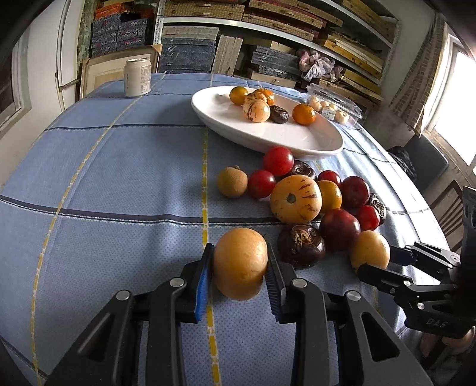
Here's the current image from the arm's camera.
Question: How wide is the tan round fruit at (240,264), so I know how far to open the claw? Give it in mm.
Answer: roughly 30 mm

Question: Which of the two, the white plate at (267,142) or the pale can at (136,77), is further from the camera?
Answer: The pale can is deeper.

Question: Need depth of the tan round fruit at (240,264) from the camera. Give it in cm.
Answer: 9.0 cm, roughly.

